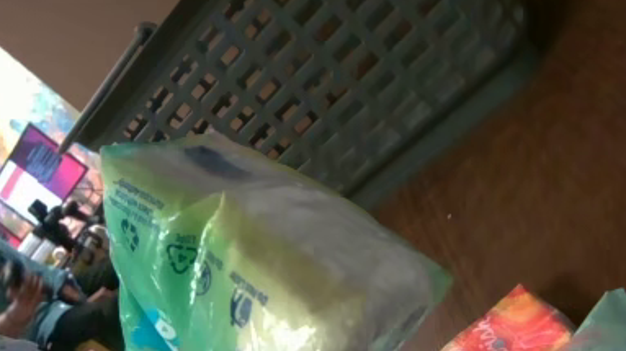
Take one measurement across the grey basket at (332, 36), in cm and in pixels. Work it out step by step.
True size ≈ 33.2 cm
Edge pixels: (128, 66), (507, 66)
Size in the image = 507 − 128 = 379 px
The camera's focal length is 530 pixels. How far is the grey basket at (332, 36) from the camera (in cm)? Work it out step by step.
Distance from the camera = focal length × true size ÷ size in the image = 530 × 33.2 ÷ 379 = 46.4 cm
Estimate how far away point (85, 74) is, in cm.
91.8
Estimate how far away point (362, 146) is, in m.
0.51
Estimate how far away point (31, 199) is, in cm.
268.6
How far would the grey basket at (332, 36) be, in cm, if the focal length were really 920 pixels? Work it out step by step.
Distance from the camera = focal length × true size ÷ size in the image = 920 × 33.2 ÷ 379 = 80.6 cm
